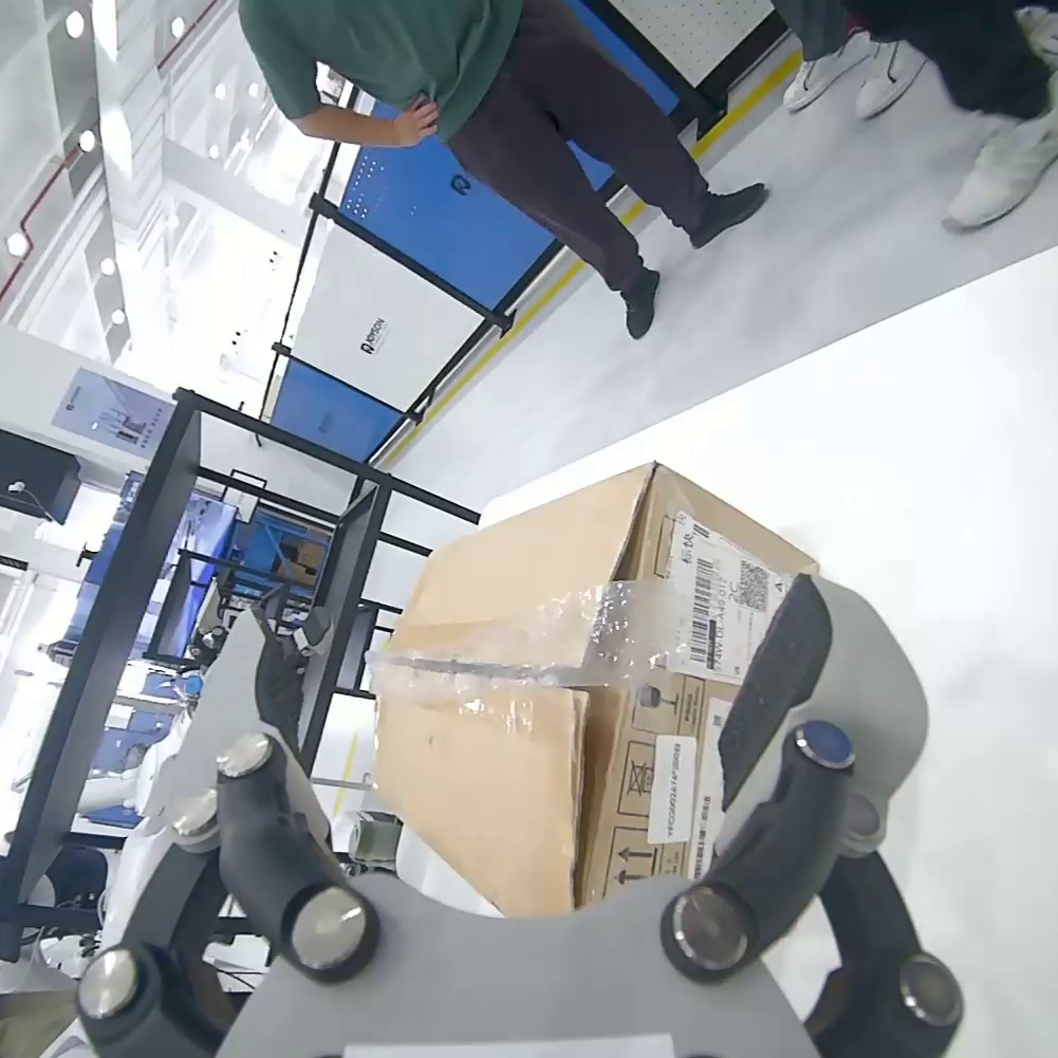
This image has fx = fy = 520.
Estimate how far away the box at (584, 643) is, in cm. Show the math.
Actual size ≈ 23.6 cm
Edges: (489, 900), (650, 465)
Size in the image = √((650 − 489)² + (900 − 465)²) = 464 px
Depth = focal length × actual size ÷ size in the image = 520 × 23.6 ÷ 464 = 26.4 cm
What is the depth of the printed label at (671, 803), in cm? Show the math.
Actual size ≈ 4.5 cm
Edges: (669, 842), (675, 736)
Size in the image = √((675 − 669)² + (842 − 736)²) = 106 px
Depth = focal length × actual size ÷ size in the image = 520 × 4.5 ÷ 106 = 22.1 cm
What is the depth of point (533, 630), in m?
0.296
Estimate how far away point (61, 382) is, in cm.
310.7
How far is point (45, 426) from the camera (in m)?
3.094
